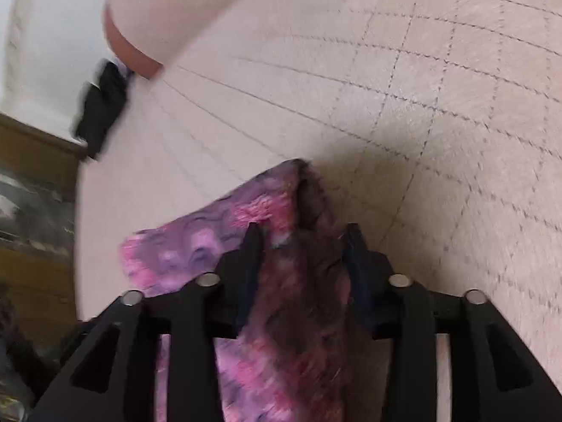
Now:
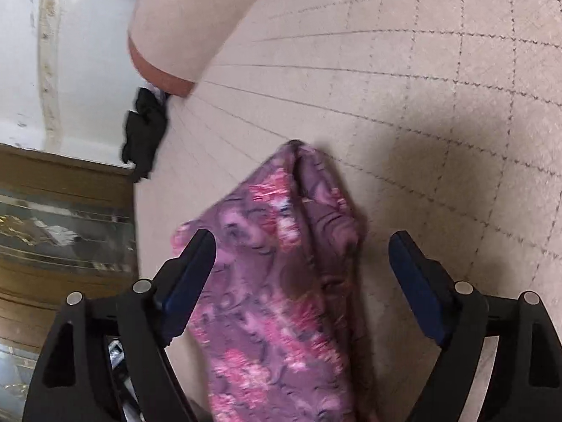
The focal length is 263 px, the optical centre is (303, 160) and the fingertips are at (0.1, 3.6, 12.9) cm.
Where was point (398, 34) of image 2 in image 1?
[427, 60]
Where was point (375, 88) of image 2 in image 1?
[391, 113]
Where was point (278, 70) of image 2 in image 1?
[268, 69]
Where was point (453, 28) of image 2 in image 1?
[487, 68]
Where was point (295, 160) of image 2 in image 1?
[298, 183]
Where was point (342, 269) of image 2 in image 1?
[339, 322]
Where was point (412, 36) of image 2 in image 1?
[443, 66]
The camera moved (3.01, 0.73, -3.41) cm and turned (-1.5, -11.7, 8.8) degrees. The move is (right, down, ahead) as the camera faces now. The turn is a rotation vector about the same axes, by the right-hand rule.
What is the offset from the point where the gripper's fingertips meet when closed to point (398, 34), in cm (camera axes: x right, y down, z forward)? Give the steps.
In image 1: (427, 60)
Lens distortion: large, but it mostly cancels out here
With the camera's turn undone = (427, 60) rotated by (1.5, 11.7, -8.8) degrees = (482, 14)
Disparity in x = 482 - 398 = 84 px
Pixels from centre = 482 - 303 = 179 px
Depth = (focal length × move right - pixels from centre × move ahead) / disparity = (263 × 3.01 - 179 × (-3.41)) / 84 = (791.63 - (-610.39)) / 84 = 1402.02 / 84 = 16.7 cm
Right of the camera ≈ 6.9 cm
Down from the camera ≈ -9.2 cm
From the fingertips = (right, down, depth) - fingertips = (6.9, -9.2, 16.7) - (0.1, 3.6, 12.9) = (6.8, -12.8, 3.8) cm
Between the fingers? no
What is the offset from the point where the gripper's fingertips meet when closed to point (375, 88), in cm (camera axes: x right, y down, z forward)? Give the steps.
In image 1: (391, 113)
Lens distortion: small
With the camera's turn undone = (391, 113) rotated by (1.5, 11.7, -8.8) degrees = (447, 82)
Disparity in x = 447 - 375 = 72 px
Pixels from centre = 447 - 303 = 144 px
Depth = (focal length × move right - pixels from centre × move ahead) / disparity = (263 × 3.01 - 144 × (-3.41)) / 72 = (791.63 - (-491.04)) / 72 = 1282.67 / 72 = 17.8 cm
Right of the camera ≈ 5.2 cm
Down from the camera ≈ -5.1 cm
From the fingertips = (right, down, depth) - fingertips = (5.2, -5.1, 17.8) - (0.1, 3.6, 12.9) = (5.1, -8.7, 4.9) cm
Between the fingers? no
